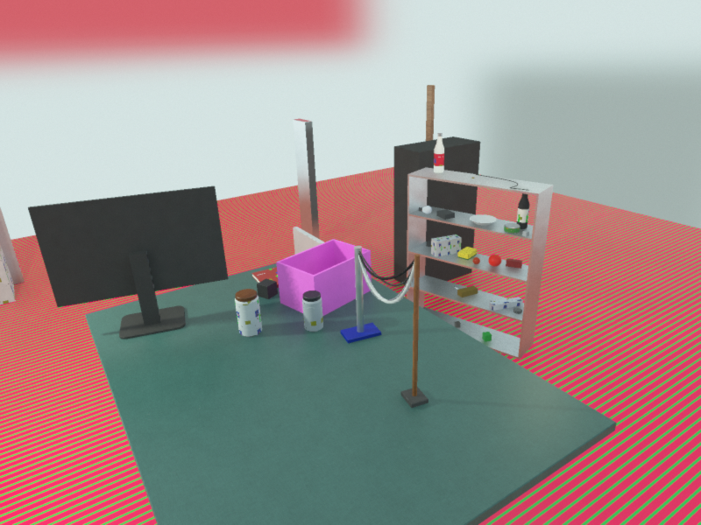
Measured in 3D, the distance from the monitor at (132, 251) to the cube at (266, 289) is 0.5 m.
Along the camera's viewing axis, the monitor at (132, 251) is 1.7 m out.
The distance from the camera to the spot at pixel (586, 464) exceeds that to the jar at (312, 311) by 0.6 m.
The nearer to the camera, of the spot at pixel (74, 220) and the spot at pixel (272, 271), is the spot at pixel (74, 220).
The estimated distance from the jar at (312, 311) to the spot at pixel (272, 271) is 0.5 m.
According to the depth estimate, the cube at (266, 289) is 2.0 m from the camera.
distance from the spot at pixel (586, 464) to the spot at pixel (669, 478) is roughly 0.3 m
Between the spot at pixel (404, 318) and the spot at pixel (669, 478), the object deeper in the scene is the spot at pixel (669, 478).
